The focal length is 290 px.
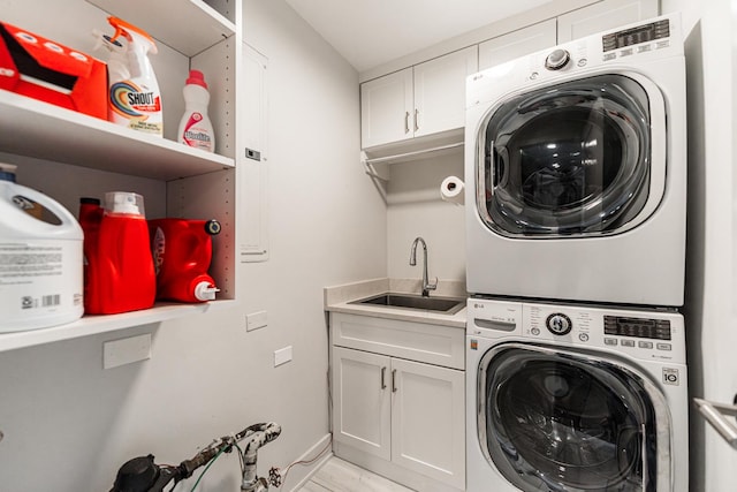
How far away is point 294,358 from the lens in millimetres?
1585

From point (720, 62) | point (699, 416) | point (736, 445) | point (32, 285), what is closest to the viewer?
point (736, 445)

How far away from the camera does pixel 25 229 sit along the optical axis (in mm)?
505

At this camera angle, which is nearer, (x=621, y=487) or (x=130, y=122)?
(x=130, y=122)

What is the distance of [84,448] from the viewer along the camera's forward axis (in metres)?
0.85

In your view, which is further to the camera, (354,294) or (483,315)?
(354,294)

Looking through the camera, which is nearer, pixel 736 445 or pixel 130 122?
pixel 736 445

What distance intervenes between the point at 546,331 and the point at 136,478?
4.67ft

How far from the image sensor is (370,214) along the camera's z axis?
2.26m

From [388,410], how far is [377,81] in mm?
2184

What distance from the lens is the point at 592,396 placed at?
113 centimetres

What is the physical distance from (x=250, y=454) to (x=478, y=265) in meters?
1.25

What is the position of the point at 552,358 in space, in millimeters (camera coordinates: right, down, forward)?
(740, 454, 1163)

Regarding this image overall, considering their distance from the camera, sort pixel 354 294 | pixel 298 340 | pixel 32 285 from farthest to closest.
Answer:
1. pixel 354 294
2. pixel 298 340
3. pixel 32 285

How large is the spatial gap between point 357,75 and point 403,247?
1.37m

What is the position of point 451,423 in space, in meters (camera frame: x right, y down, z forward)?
(0.42, 0.88, 1.44)

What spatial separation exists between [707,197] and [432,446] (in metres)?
1.54

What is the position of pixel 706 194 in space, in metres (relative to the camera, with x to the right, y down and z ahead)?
(1.15, -0.18, 0.99)

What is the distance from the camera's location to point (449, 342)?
144 centimetres

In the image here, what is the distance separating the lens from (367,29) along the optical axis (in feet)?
5.78

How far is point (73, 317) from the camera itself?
572mm

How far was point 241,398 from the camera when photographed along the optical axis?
1.31 m

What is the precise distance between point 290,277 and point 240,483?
0.97 m
